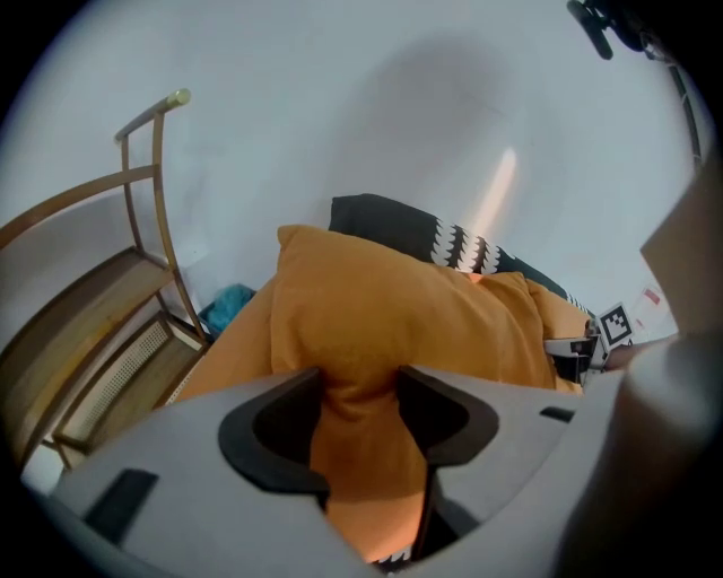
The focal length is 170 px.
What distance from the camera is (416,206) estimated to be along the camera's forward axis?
34.4 cm

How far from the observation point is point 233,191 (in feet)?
1.144

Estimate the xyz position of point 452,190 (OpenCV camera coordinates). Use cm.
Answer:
(20.5, -20.6, 31.6)

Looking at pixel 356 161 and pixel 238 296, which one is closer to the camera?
pixel 356 161

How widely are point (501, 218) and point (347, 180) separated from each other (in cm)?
37.5

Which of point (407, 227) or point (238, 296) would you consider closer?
point (407, 227)

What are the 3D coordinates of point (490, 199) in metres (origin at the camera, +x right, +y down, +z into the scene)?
(0.306, -0.198, 0.311)

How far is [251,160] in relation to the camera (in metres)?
0.309

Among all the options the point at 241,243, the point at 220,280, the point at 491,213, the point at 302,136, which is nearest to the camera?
the point at 302,136

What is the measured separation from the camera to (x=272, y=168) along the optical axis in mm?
321

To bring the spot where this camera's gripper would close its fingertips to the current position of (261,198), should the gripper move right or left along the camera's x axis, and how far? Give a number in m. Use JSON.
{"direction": "left", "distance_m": 0.244}

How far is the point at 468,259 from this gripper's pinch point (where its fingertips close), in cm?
32.7

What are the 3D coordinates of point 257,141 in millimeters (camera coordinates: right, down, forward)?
(-228, -325, 284)

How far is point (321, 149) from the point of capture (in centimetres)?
29.7

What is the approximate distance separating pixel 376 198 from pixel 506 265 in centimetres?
33.9

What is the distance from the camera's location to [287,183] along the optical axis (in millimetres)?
339

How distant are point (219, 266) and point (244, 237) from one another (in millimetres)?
163

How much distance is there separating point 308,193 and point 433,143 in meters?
0.286

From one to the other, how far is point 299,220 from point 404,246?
25.3 centimetres

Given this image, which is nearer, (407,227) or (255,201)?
(407,227)

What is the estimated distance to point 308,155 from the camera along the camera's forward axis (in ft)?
0.996

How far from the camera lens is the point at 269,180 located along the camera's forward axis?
335 mm

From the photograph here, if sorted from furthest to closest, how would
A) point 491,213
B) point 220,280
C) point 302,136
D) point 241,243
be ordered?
point 220,280
point 241,243
point 491,213
point 302,136

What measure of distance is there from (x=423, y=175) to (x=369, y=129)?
0.144m

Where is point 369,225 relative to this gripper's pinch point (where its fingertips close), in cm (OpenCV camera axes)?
(1.4, -16.2, 19.0)

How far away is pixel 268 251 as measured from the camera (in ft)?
1.405
